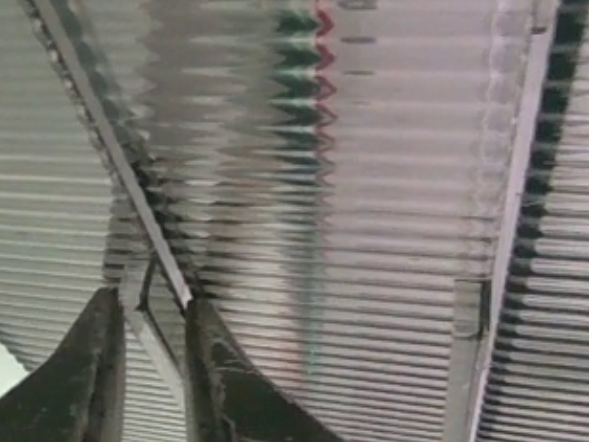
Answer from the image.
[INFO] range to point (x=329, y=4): 87 millimetres.
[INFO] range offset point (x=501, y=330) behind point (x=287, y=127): 27 millimetres.
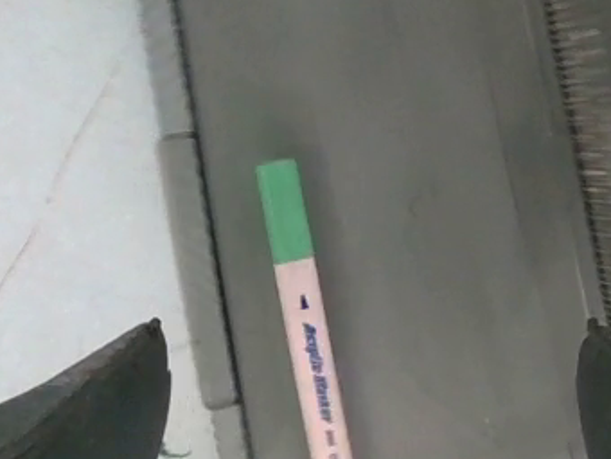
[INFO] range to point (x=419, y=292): 270 millimetres.
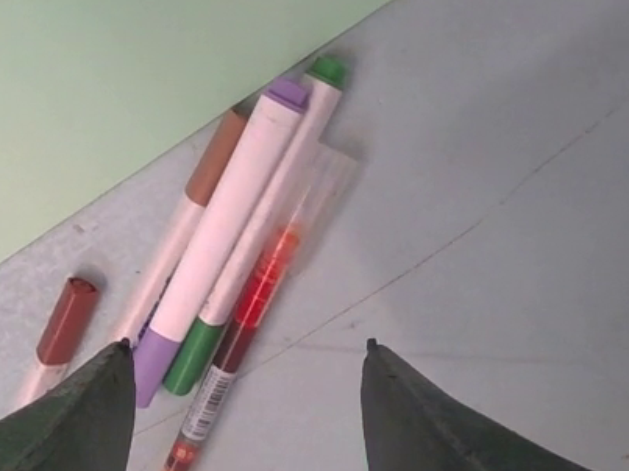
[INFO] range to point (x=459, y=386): 241 millimetres.
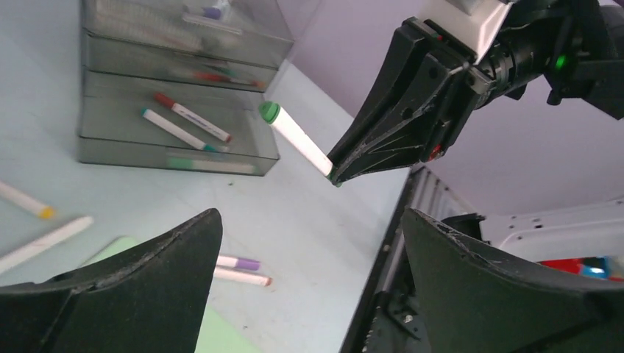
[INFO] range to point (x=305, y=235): 472 millimetres.
